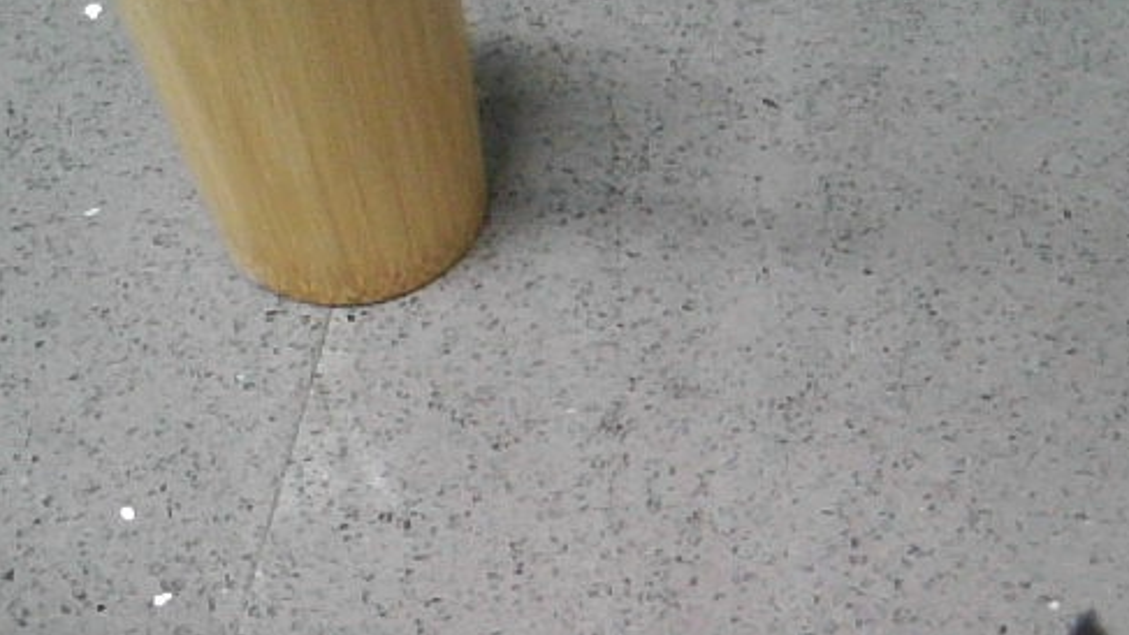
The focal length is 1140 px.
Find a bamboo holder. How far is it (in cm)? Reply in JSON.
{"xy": [300, 40], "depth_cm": 25.0}
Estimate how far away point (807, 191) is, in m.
0.355
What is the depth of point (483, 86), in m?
0.377
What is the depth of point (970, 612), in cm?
28.3
